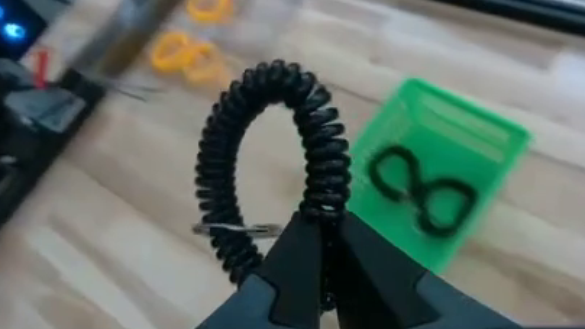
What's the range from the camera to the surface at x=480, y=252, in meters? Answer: 0.384 m
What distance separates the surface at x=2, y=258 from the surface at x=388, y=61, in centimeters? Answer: 47.8 cm
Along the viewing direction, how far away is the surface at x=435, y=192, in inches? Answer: 16.3 in
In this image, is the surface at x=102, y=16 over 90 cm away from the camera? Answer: No
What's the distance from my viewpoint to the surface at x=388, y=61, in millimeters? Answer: 490 mm
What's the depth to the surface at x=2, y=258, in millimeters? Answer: 525 mm
